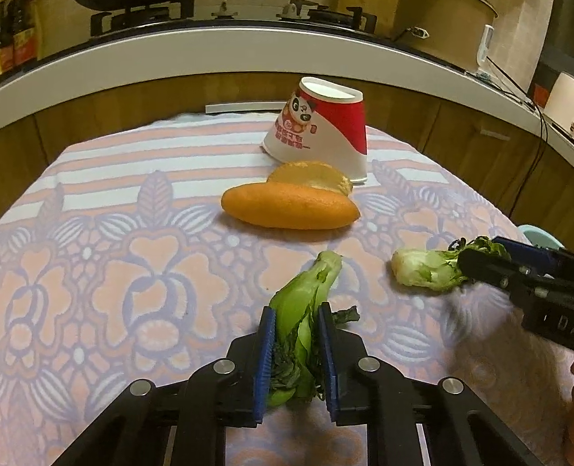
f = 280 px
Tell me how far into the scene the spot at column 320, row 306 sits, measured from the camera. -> Depth: 11.2 cm.
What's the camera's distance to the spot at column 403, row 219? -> It's 20.6 cm away.
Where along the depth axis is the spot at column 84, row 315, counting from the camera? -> It's about 11.7 cm away.
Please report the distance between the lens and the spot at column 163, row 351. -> Its depth is about 11.5 cm.
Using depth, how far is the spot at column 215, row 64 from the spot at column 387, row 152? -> It's about 20.7 cm.
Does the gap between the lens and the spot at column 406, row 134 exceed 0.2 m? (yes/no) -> yes
